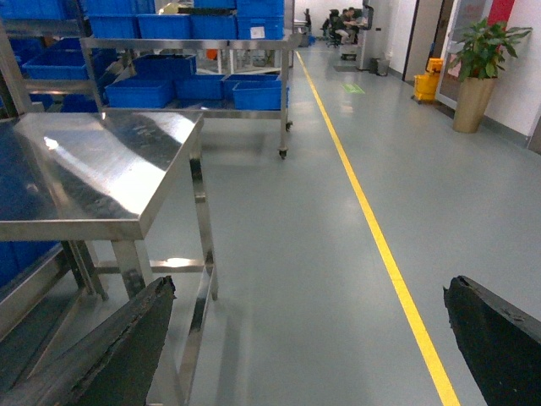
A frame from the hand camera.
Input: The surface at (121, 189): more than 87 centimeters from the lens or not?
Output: no
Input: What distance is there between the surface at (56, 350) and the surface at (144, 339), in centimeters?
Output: approx. 144.9 centimeters
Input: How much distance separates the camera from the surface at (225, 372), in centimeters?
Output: approx. 115.8 centimeters
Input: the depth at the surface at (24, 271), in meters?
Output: approx. 1.188 meters
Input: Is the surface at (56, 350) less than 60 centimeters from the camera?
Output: no
